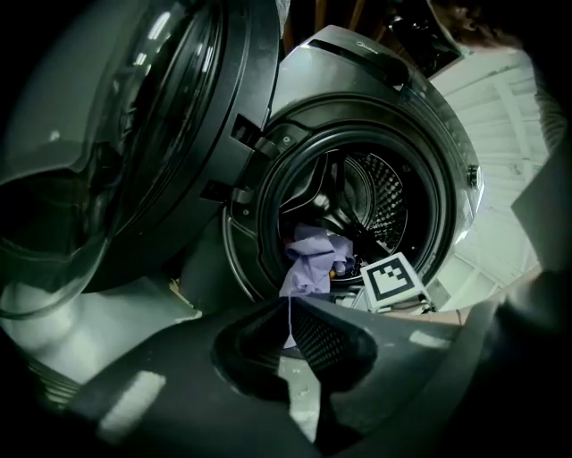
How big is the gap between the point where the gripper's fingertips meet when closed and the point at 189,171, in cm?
16.2

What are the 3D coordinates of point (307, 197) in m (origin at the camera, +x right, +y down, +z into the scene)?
(0.088, -0.160, 0.622)

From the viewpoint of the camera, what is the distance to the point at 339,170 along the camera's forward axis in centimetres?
58.4

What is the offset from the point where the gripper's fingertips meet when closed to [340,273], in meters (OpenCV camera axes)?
(0.142, 0.067, 0.250)

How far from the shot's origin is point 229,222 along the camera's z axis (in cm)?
23.1

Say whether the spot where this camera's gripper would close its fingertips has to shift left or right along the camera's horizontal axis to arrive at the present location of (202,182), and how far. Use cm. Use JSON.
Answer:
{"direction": "left", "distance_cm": 10.7}

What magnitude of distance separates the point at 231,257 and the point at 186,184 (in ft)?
0.527

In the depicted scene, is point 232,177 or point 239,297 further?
point 239,297

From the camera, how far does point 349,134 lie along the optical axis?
17.3cm

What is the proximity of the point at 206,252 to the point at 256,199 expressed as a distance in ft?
0.550

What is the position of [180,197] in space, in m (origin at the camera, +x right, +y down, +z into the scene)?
(-0.123, -0.038, 0.127)

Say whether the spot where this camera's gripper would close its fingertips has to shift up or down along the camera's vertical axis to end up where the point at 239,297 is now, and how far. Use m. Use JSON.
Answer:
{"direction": "down", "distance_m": 0.101}

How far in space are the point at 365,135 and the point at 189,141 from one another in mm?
239

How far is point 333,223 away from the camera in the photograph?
66.4 centimetres

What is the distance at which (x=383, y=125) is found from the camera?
16.1cm

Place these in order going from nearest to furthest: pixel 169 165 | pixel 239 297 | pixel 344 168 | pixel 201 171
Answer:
pixel 169 165
pixel 201 171
pixel 239 297
pixel 344 168

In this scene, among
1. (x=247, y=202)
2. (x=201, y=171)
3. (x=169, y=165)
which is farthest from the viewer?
(x=247, y=202)

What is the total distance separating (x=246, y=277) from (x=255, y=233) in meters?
0.100

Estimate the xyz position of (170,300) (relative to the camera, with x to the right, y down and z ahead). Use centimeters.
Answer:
(-39.7, 23.3, 33.7)

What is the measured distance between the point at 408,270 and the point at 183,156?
289 millimetres

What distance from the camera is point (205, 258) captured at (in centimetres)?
27.2

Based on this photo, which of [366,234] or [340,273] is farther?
[366,234]

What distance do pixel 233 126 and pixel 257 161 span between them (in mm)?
77

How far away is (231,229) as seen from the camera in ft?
0.777

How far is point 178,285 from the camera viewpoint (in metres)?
0.354

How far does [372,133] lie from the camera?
16.8 cm

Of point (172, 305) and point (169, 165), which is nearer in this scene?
point (169, 165)
